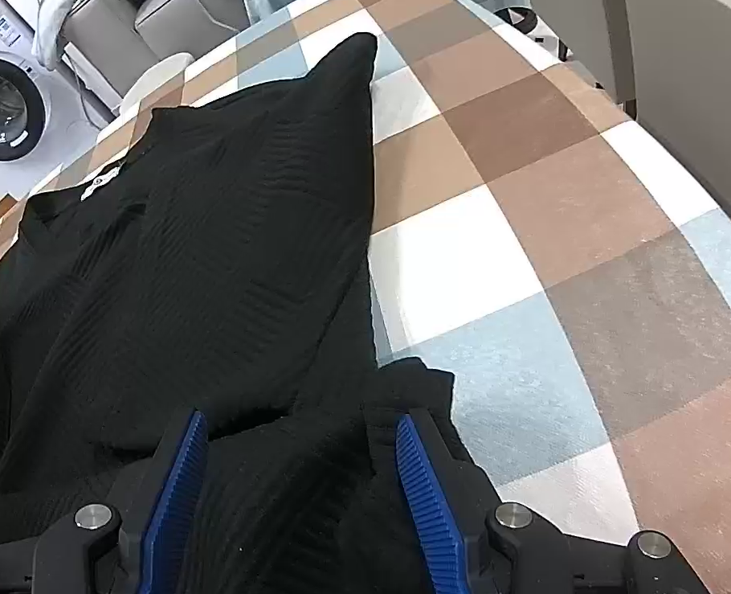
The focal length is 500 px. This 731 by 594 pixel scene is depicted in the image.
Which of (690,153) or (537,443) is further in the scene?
(690,153)

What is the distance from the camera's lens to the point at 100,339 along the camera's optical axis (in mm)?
279

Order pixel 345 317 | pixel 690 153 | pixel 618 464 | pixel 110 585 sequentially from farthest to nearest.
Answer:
pixel 690 153 → pixel 345 317 → pixel 618 464 → pixel 110 585

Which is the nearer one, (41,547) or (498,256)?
(41,547)

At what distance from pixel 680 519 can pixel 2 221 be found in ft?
2.37

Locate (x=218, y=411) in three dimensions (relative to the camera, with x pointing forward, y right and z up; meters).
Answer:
(0.203, -0.063, -0.050)

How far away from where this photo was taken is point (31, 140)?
5.836 feet

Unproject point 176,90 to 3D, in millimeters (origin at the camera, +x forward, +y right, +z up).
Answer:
(482, -202, 230)

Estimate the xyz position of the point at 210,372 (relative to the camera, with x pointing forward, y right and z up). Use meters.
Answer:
(0.226, -0.074, -0.036)

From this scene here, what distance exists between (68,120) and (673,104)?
2312 millimetres

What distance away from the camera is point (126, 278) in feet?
0.99

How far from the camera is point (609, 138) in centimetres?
22.7

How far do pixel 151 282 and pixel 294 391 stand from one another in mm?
145

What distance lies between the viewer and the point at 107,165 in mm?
442

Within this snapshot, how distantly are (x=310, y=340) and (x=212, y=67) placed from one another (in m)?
0.40

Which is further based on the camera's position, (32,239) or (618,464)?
(32,239)

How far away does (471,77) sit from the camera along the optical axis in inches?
11.57

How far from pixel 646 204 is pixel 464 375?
11.7cm

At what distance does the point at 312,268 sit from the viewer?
0.24 m

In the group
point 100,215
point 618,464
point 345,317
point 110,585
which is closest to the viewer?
point 110,585

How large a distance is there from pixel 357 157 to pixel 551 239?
119mm

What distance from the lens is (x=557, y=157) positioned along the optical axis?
234 mm

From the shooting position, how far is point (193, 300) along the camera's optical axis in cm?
25.9
